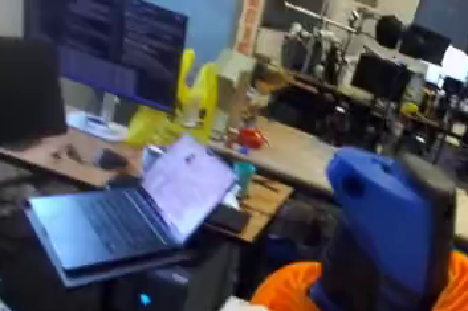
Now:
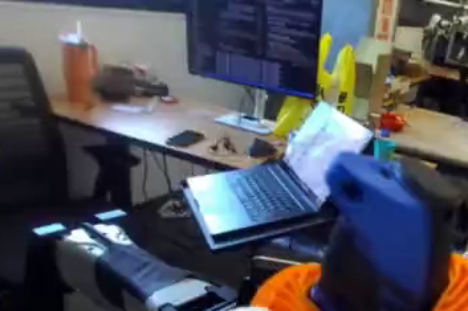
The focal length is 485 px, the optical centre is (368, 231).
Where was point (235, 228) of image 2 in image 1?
[91, 261]
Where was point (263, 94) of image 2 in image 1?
[113, 97]
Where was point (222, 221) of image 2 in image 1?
[75, 253]
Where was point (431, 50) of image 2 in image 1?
[290, 58]
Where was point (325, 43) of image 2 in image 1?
[187, 58]
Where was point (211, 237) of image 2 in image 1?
[64, 271]
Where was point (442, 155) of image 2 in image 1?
[298, 177]
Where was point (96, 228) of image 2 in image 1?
out of view
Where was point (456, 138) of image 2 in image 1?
[312, 160]
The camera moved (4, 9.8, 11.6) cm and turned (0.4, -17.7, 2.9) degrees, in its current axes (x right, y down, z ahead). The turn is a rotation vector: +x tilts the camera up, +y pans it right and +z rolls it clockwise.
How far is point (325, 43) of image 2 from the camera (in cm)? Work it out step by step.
In image 1: (187, 58)
Lens distortion: small
Without the rotation = (187, 58) rotated by (-0.4, 17.7, -2.9) degrees = (337, 78)
Disparity in y = 78 - 43 = 35 px
Pixels from centre = 78 - 231 = -153 px
Depth = (focal length · move down - pixels from centre · move ahead) / disparity = (485 · 9.8 - (-153) · 11.6) / 35 = (4753 - (-1774.8)) / 35 = 6527.8 / 35 = 186.5 cm
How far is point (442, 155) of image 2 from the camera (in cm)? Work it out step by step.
In image 1: (298, 177)
Lens distortion: small
Without the rotation = (298, 177) rotated by (-0.4, 17.7, -2.9) degrees = (446, 180)
Disparity in y = 180 - 155 = 25 px
Pixels from centre = 180 - 231 = -51 px
Depth = (focal length · move down - pixels from centre · move ahead) / disparity = (485 · 9.8 - (-51) · 11.6) / 25 = (4753 - (-591.6)) / 25 = 5344.6 / 25 = 213.8 cm
